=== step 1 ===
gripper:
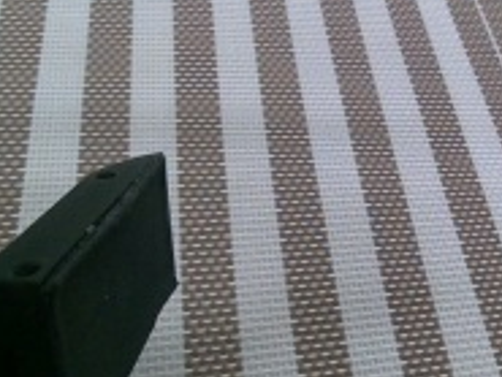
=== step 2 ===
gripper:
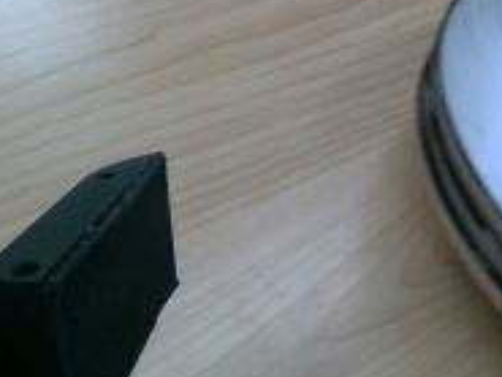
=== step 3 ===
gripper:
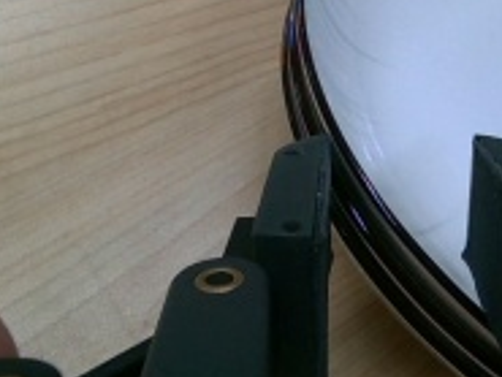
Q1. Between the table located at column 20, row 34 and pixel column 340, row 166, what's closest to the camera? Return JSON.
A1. {"value": "pixel column 340, row 166"}

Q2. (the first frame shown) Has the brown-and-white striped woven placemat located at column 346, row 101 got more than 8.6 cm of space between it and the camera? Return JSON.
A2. {"value": true}

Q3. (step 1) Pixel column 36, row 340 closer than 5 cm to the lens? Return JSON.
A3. {"value": false}

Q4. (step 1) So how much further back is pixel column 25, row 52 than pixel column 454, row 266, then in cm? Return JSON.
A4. {"value_cm": 2.5}

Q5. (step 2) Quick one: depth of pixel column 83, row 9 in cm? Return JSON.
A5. {"value_cm": 23.3}

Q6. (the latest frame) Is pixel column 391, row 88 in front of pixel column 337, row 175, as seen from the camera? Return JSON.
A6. {"value": false}

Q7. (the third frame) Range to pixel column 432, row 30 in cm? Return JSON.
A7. {"value_cm": 16.5}

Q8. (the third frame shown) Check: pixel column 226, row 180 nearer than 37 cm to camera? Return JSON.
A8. {"value": true}

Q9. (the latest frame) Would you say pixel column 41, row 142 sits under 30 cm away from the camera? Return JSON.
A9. {"value": true}

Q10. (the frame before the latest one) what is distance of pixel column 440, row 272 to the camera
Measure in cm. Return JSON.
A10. {"value_cm": 17.6}

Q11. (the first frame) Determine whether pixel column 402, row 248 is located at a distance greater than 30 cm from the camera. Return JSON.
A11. {"value": false}

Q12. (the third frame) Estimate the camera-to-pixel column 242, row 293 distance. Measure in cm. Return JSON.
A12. {"value_cm": 6.7}

